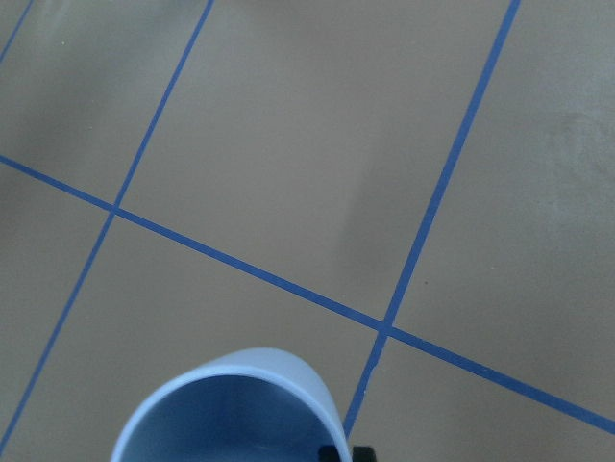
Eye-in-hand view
Q1. How far from the camera would you say the spot at pixel (x=504, y=319) is?
A) 9.7 inches
B) 26.3 inches
C) 16.0 inches
A1. C)

Q2. Roughly how far is the spot at pixel (x=571, y=329) from the spot at pixel (x=504, y=319) in the actual scene?
A) 2.1 inches
B) 1.0 inches
C) 0.4 inches
D) 4.7 inches
A2. A)

Q3. Estimate the distance between the camera and the spot at pixel (x=509, y=298).
A) 7.9 inches
B) 16.1 inches
A3. B)

Q4. What distance is there between the spot at pixel (x=459, y=358) and the spot at pixel (x=89, y=228)?
A) 40.9 inches
B) 19.5 inches
C) 9.3 inches
D) 4.4 inches
A4. B)

